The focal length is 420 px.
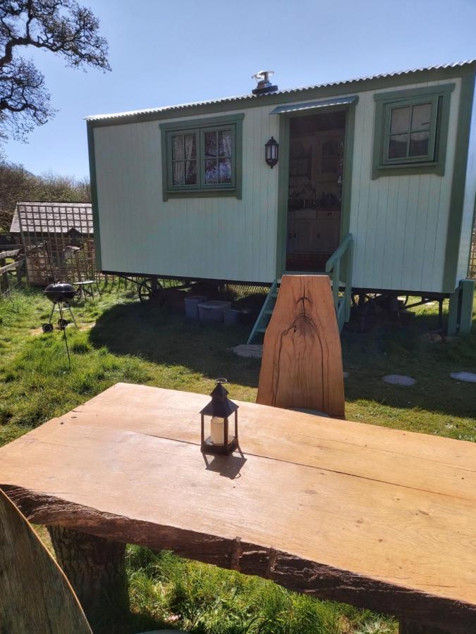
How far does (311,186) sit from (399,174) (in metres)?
3.25

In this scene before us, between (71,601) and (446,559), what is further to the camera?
(446,559)

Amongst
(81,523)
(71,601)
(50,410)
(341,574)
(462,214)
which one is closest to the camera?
(71,601)

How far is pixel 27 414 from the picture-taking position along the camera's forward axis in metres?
3.55

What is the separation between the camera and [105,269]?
819cm

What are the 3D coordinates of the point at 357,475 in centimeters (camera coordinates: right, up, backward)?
(38, -51, -137)

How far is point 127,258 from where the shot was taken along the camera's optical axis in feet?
25.8

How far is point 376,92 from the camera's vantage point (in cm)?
545

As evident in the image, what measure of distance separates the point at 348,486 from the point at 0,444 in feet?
9.04

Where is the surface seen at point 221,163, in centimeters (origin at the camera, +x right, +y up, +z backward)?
(-25, 241, -667)

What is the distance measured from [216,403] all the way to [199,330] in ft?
16.9

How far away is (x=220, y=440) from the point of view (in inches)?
60.1

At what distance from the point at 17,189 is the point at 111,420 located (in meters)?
23.3

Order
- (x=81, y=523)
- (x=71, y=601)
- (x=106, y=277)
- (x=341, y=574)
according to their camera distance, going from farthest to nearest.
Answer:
(x=106, y=277)
(x=81, y=523)
(x=341, y=574)
(x=71, y=601)

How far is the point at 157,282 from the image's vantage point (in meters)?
8.34

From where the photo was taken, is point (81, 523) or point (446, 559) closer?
point (446, 559)

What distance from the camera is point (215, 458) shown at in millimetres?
1479

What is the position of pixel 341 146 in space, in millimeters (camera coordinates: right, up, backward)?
(1953, 3221, -7992)

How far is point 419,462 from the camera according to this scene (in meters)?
1.45

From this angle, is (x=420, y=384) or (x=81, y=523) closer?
(x=81, y=523)

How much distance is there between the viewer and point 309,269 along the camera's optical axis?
6973 mm

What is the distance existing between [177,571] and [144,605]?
0.20m

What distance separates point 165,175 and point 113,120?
144 centimetres
